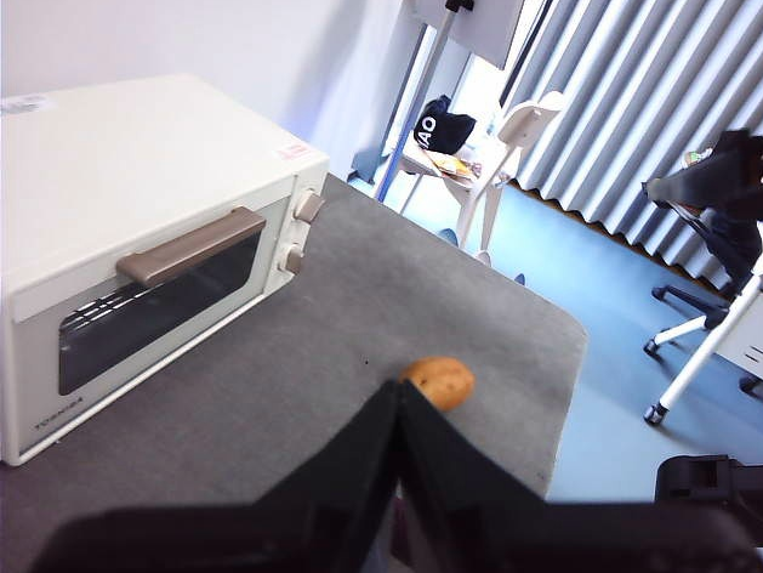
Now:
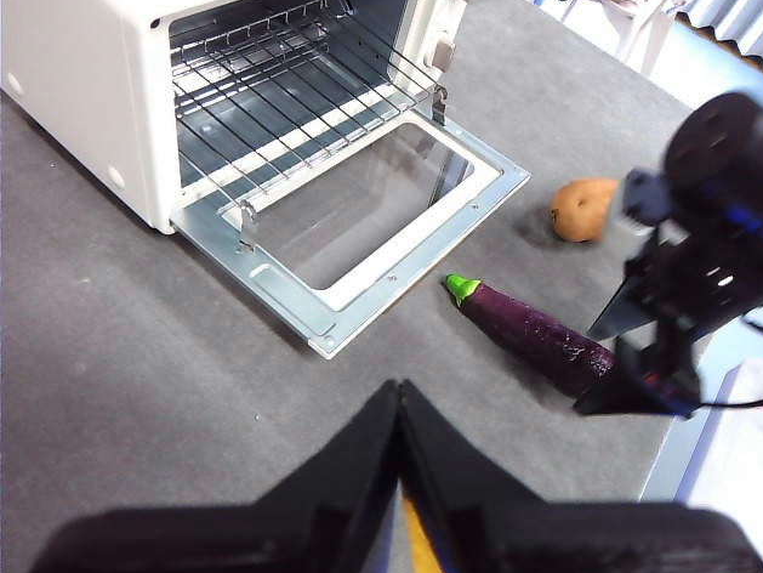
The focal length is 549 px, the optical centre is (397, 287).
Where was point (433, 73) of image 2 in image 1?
[286, 276]
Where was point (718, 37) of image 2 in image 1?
[543, 196]
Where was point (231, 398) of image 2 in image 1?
out of view
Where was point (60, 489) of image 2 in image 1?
out of view
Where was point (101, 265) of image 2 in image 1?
out of view
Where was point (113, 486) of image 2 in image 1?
out of view
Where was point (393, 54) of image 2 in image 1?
[249, 264]
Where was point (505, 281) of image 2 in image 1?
hidden
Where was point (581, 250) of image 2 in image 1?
hidden
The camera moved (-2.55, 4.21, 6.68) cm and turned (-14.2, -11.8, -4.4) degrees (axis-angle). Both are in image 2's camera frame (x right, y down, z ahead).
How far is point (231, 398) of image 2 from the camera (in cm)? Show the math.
Match in image 1: out of view, so can't triangulate
Depth ≈ 38.3 cm
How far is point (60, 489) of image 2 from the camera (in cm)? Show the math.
Match in image 1: out of view, so can't triangulate
Depth ≈ 32.5 cm
